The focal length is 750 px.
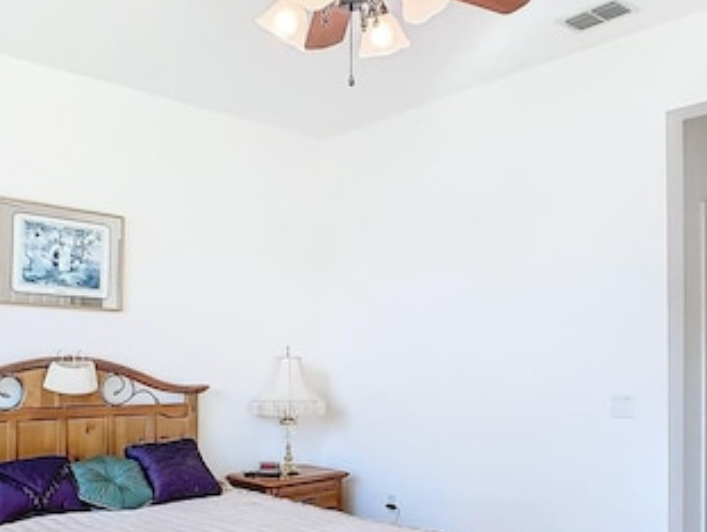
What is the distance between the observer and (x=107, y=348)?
407cm

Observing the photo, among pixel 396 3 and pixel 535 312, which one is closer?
pixel 396 3

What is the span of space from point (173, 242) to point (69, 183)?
708 millimetres

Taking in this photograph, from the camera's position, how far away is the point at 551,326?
397 cm

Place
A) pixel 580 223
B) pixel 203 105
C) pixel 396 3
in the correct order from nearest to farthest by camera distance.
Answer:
pixel 396 3 < pixel 580 223 < pixel 203 105

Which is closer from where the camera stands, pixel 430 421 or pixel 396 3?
pixel 396 3

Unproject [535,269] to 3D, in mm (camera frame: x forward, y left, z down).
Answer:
(4073, -951, 36)

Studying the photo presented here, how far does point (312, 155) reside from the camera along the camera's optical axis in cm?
533

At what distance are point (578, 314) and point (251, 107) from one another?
7.50 ft

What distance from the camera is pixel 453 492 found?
4.30 metres

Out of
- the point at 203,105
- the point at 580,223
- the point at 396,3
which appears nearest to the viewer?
the point at 396,3

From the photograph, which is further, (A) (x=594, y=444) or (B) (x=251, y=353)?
(B) (x=251, y=353)

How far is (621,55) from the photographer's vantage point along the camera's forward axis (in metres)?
3.83

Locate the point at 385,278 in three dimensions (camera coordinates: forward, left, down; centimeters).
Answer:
(483, -19, 10)

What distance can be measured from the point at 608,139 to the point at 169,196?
94.9 inches

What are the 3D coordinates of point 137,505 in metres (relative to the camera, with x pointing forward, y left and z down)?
(3.38, 1.03, 1.14)

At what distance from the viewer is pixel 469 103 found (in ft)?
14.7

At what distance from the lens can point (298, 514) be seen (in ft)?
10.5

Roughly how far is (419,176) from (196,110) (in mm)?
1405

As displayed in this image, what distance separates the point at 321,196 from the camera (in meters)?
5.32

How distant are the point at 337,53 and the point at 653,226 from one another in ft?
5.71

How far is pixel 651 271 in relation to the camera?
3624 millimetres

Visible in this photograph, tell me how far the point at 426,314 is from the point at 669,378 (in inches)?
58.2
